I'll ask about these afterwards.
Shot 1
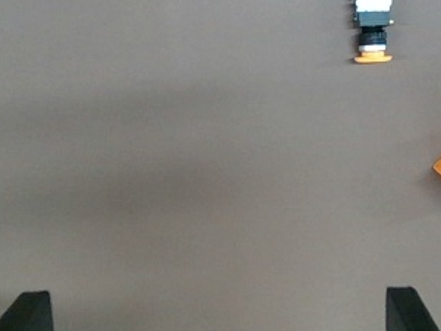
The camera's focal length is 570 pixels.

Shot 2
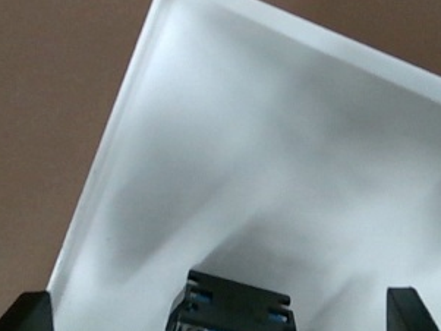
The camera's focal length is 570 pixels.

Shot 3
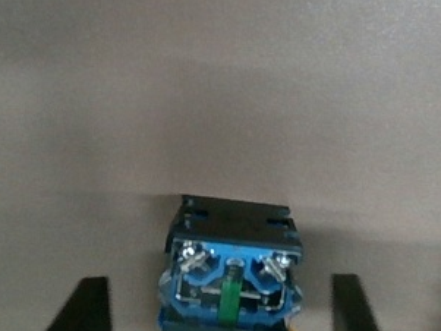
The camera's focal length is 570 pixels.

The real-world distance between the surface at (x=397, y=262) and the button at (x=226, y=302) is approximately 5.7 cm.
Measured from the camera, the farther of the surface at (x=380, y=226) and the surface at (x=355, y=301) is the surface at (x=380, y=226).
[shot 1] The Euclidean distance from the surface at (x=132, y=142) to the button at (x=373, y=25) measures 28.8 cm.
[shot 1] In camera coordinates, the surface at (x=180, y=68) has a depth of 60.6 cm.
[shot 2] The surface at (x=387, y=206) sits 17.2 cm from the camera.
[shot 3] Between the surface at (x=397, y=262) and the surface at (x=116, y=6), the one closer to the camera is the surface at (x=116, y=6).
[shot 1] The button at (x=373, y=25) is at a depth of 55.8 cm.
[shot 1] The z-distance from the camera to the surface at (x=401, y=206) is 63.9 cm.
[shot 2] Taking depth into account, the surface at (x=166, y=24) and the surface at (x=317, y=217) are 7.4 cm apart.
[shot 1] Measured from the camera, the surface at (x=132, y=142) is 63.2 cm away.
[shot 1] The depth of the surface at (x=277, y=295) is 67.8 cm.
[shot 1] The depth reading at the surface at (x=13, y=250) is 67.6 cm.
